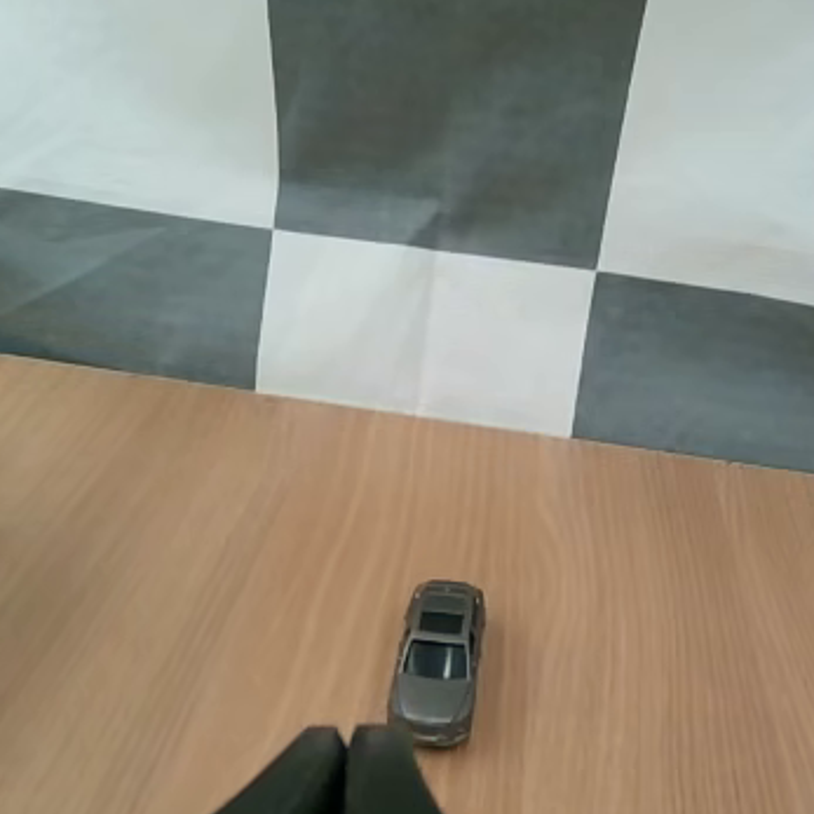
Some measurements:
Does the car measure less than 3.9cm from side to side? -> yes
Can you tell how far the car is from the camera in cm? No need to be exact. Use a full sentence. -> The car appears at a camera distance of 28cm.
